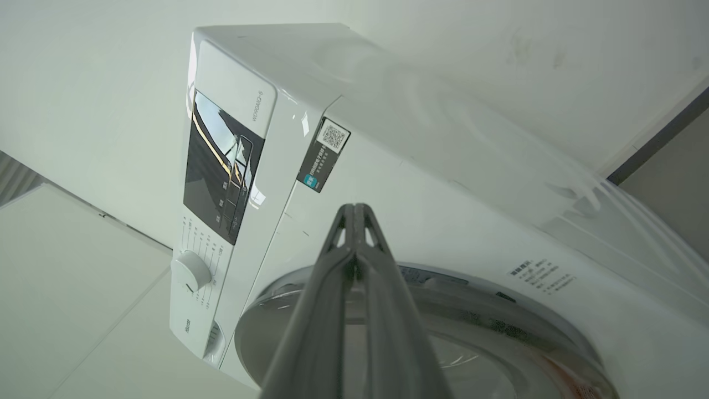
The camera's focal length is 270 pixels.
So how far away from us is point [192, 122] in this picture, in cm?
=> 28.7 cm.
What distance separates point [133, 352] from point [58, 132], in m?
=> 1.176 m.
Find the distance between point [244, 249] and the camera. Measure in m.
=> 0.341 m.
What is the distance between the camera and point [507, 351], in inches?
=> 9.5 in.
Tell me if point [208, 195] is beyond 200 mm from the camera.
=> Yes.
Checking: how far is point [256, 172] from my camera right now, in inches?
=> 11.1 in.
